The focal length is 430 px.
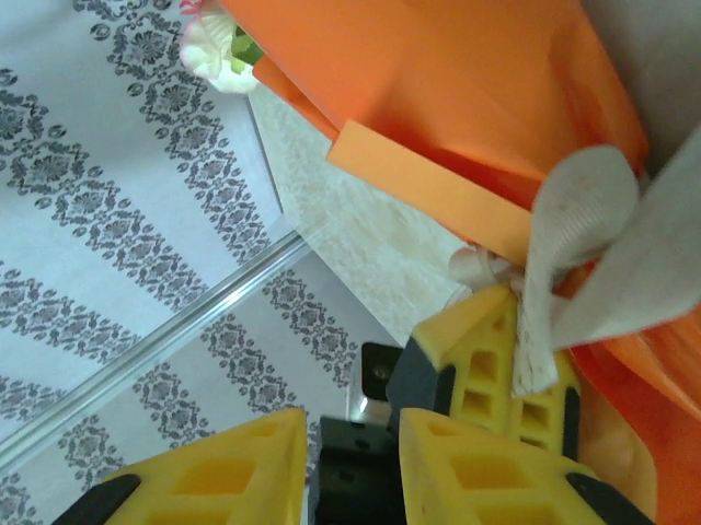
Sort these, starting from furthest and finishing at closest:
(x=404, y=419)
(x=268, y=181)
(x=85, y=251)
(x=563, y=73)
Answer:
(x=268, y=181)
(x=85, y=251)
(x=563, y=73)
(x=404, y=419)

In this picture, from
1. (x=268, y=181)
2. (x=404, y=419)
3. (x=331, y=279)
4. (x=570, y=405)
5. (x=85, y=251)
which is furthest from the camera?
(x=331, y=279)

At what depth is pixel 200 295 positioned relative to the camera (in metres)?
0.75

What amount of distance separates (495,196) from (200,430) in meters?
0.70

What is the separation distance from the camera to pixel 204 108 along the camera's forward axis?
0.46 metres

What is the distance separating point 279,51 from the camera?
5.97 inches

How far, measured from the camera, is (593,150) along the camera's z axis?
0.10m

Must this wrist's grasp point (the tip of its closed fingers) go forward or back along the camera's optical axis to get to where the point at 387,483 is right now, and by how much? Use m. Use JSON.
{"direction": "forward", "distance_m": 0.061}

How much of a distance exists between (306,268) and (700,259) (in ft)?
2.35

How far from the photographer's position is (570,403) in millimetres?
139

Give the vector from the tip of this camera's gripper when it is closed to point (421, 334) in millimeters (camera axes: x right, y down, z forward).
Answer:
(24, -12, 56)

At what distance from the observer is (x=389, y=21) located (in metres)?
0.12

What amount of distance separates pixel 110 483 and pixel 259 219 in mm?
649

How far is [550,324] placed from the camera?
0.12 meters

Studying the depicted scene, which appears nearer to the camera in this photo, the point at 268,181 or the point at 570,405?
the point at 570,405

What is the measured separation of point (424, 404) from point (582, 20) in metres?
0.12

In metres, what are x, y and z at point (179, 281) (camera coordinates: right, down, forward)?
(-0.268, 0.023, 0.670)

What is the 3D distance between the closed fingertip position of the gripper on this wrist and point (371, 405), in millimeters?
129

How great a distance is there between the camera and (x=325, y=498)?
0.477 ft

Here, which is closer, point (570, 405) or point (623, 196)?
point (623, 196)

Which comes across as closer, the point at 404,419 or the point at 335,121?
the point at 404,419

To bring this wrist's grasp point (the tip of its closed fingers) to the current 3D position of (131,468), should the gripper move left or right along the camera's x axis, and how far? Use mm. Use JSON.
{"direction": "left", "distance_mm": 35}

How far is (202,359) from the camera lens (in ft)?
2.42

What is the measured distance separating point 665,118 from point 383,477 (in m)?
0.15

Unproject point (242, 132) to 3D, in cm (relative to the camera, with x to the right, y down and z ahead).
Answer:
(-13.2, -16.4, 52.3)

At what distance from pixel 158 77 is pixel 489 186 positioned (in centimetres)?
38.3

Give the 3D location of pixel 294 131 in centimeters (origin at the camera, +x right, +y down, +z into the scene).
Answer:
(-5.5, -13.2, 42.0)
